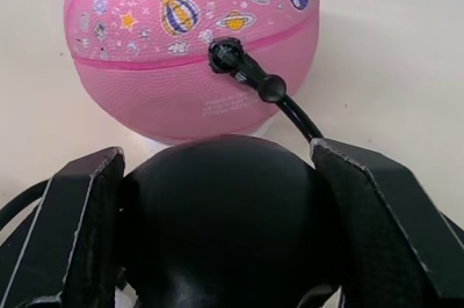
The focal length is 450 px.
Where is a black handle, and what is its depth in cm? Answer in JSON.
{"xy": [226, 229], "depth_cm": 7.7}
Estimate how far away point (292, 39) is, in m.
0.279
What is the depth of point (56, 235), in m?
0.065
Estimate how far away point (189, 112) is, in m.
0.280
